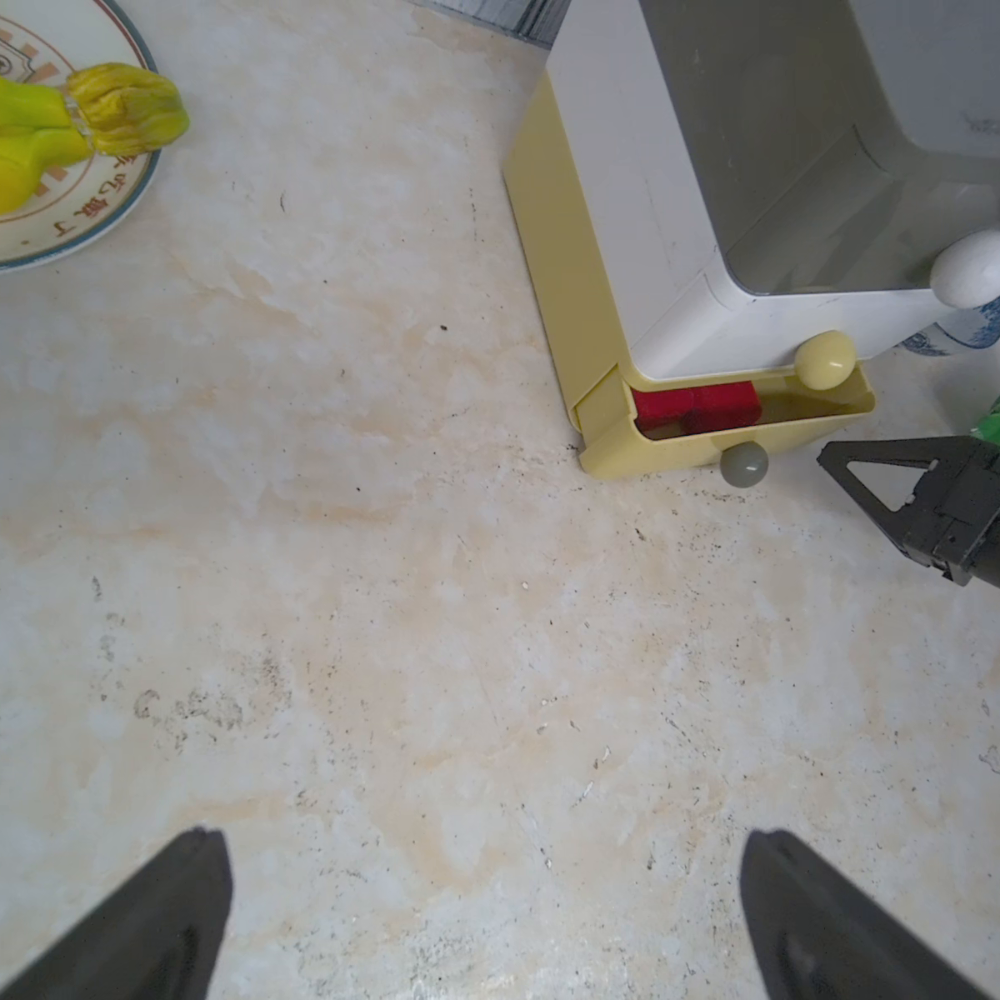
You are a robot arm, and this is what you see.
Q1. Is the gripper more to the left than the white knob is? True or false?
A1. true

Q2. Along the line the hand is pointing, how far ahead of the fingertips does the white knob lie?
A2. approximately 0.188 metres

